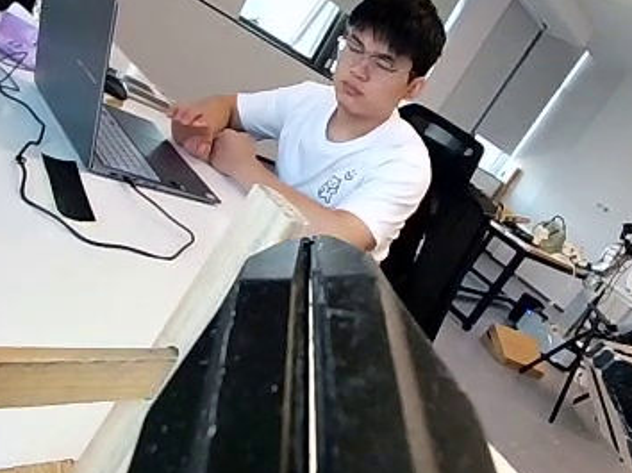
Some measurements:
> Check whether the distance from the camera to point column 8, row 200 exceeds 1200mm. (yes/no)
No
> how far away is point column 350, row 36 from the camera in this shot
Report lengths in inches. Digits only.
38.5
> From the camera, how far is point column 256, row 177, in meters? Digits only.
1.037
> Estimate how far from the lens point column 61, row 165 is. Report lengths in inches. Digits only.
27.3
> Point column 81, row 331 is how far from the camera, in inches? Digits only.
17.9
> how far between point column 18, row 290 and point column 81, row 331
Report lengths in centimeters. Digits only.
6.4
